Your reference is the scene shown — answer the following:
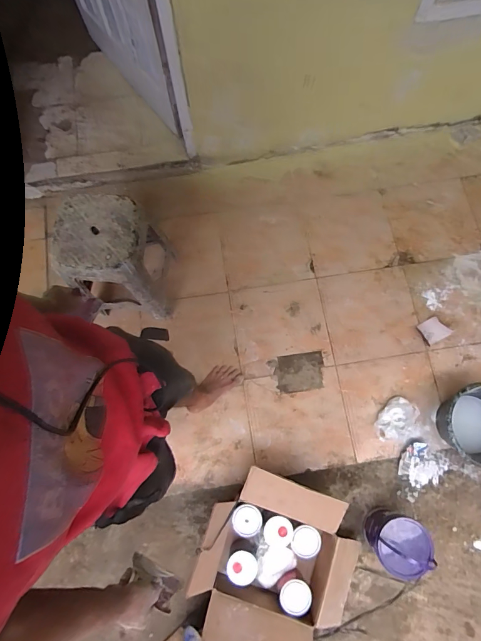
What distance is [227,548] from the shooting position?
1288mm

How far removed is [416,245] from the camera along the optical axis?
1.673 meters

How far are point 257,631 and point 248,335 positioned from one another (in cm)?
101.5

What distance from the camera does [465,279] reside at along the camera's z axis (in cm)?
160.9

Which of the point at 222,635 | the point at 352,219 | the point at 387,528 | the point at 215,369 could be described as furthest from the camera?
the point at 352,219

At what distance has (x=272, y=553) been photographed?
4.275ft

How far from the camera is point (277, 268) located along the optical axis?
5.403 ft

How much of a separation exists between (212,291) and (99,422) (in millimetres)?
1214

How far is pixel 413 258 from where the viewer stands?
1653 mm

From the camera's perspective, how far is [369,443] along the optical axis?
4.720 feet

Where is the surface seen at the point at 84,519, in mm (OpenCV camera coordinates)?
(-195, 249, 450)

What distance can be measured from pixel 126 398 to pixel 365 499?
123.7cm

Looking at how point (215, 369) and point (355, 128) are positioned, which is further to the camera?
point (355, 128)

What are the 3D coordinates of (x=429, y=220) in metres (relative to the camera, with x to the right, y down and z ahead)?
(0.890, -0.474, 1.701)

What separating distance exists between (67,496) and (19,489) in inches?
2.61

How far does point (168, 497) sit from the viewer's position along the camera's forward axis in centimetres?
141.2

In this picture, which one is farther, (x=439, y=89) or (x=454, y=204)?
(x=454, y=204)

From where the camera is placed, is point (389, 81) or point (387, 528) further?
point (389, 81)

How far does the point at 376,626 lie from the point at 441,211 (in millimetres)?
1738

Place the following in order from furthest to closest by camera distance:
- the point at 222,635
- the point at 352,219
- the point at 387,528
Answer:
the point at 352,219, the point at 387,528, the point at 222,635

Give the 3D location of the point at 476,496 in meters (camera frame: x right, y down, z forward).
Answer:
(0.912, 0.680, 1.392)

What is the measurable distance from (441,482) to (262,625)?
2.747 ft

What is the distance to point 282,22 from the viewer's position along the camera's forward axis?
4.038 feet
